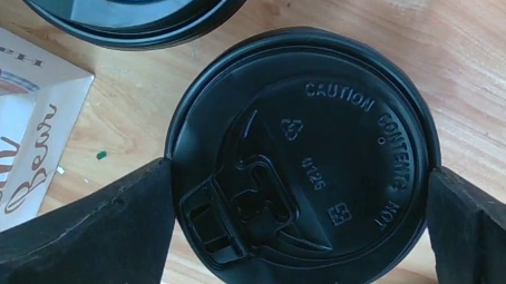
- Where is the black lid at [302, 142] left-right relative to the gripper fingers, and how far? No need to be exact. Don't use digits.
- right one millimetre
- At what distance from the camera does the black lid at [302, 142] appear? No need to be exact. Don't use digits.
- one hundred forty-one millimetres
